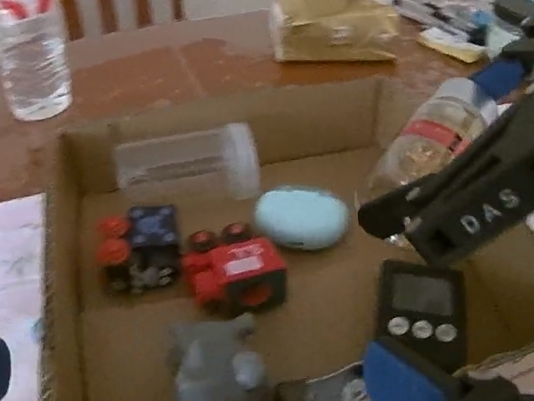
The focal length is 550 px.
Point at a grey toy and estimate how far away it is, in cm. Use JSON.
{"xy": [220, 379], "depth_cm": 21.1}
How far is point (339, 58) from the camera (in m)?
0.55
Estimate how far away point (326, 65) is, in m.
0.55
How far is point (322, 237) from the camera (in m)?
0.33
